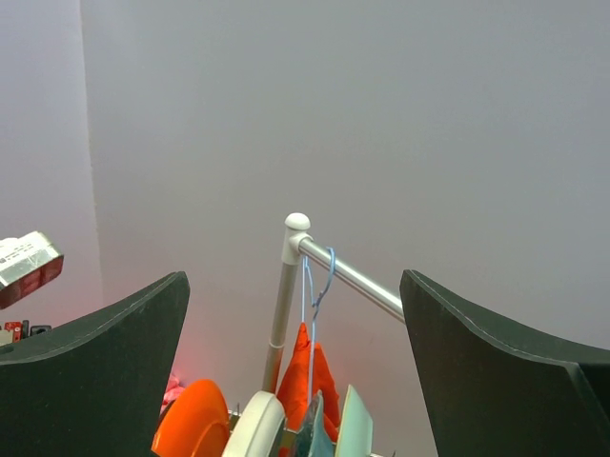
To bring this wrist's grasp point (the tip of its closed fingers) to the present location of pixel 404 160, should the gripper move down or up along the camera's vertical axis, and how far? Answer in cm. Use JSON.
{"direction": "up", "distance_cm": 12.5}

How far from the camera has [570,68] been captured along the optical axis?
45.8 centimetres

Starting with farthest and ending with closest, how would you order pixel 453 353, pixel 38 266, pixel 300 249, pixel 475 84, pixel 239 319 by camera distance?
pixel 239 319 > pixel 475 84 > pixel 300 249 > pixel 38 266 > pixel 453 353

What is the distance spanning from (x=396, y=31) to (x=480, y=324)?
53.0cm

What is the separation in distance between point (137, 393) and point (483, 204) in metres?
0.535

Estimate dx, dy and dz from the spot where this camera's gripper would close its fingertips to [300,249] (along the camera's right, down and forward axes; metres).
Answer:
(-0.002, 0.004, 0.304)

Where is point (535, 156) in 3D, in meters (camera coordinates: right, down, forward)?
(0.306, -0.099, 0.498)

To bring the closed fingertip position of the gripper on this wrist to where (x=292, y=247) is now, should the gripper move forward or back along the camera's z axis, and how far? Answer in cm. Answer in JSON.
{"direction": "forward", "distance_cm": 31.2}

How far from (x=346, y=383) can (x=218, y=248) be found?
36.0 cm

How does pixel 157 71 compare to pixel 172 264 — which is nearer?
pixel 157 71

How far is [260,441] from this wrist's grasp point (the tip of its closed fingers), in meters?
0.171

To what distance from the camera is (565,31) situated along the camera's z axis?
451 millimetres

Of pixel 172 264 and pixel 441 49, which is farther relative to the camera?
pixel 172 264

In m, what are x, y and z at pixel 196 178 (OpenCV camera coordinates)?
(-0.211, -0.099, 0.711)

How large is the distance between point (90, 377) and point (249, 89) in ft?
1.981

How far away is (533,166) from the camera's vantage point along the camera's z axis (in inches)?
19.76

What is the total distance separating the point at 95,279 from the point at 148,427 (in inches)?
35.61

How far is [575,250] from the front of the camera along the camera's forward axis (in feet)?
1.676

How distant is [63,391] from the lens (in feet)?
0.244

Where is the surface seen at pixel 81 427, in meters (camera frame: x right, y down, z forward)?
(-0.049, 0.042, 0.080)

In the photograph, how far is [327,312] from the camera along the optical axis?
2.263 feet

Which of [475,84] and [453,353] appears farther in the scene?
[475,84]

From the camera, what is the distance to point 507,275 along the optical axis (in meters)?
0.552

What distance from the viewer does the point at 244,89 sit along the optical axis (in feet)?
2.051

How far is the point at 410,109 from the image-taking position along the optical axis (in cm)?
54.0

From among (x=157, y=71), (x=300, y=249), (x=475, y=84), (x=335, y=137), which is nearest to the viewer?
(x=300, y=249)

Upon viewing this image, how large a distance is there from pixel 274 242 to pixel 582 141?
48.5cm
